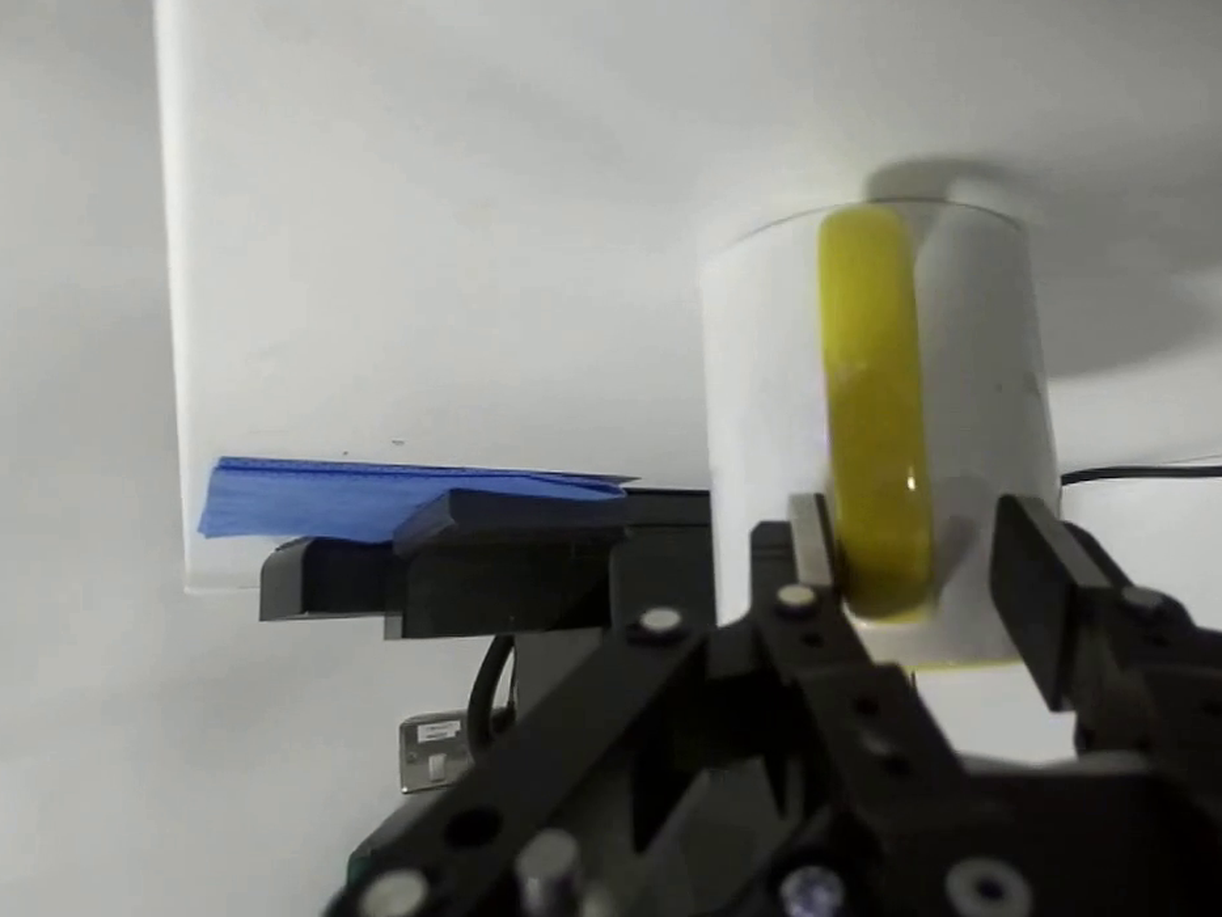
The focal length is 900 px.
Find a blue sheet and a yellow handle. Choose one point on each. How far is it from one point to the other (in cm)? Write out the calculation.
Blue sheet: pixel (339, 486), depth ≈ 46.2 cm
Yellow handle: pixel (870, 318), depth ≈ 16.8 cm
Difference in the image plane ≈ 23.4 cm
Depth difference = 46.2 - 16.8 = 29.4 cm
Total distance = √(difference in the image plane² + depth difference²) = √(23.4² + 29.4²) = 37.6 cm
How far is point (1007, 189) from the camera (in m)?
0.190
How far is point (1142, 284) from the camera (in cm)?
25.0
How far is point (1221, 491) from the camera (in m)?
0.584
